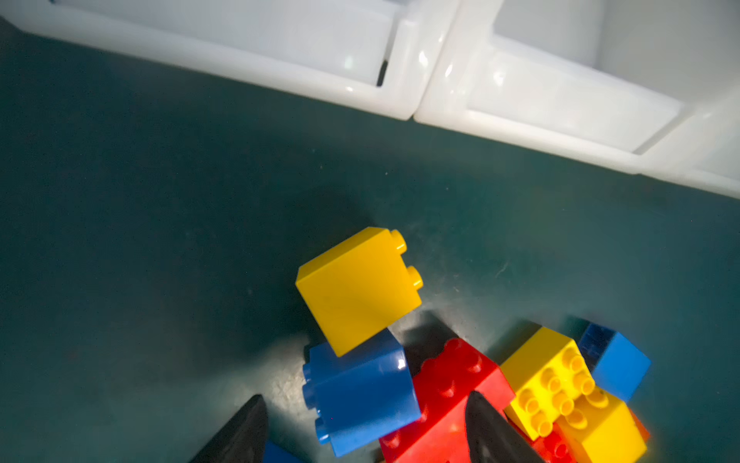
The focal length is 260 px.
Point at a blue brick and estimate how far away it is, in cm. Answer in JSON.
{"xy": [618, 364], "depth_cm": 15.7}
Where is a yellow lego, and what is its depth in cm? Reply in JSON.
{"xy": [358, 286], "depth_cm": 9.9}
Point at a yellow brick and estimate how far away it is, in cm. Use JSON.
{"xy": [599, 428], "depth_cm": 13.8}
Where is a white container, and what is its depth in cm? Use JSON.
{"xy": [314, 49], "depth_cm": 7.8}
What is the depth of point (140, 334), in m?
0.111
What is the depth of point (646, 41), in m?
0.117
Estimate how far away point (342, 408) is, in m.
0.102
